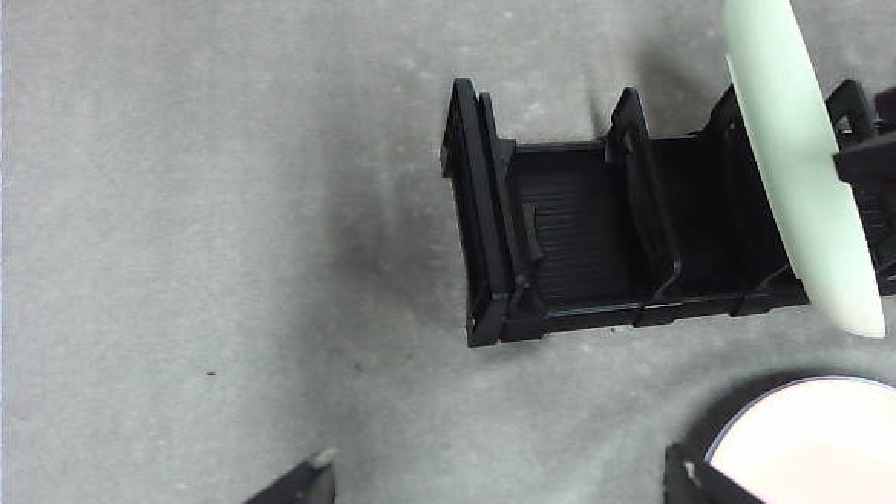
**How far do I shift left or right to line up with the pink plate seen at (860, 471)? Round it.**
right: 20 centimeters

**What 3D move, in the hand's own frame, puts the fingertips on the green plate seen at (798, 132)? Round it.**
right: 12 centimeters, then up: 4 centimeters, then forward: 18 centimeters

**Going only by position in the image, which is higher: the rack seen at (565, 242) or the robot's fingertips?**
the rack seen at (565, 242)

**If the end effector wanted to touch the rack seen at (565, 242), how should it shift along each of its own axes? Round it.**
right: 4 centimeters, then down: 4 centimeters, then forward: 29 centimeters

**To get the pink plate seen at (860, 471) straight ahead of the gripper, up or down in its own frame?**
down

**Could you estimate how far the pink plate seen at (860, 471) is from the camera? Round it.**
~40 centimeters

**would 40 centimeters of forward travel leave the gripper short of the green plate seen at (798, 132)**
no

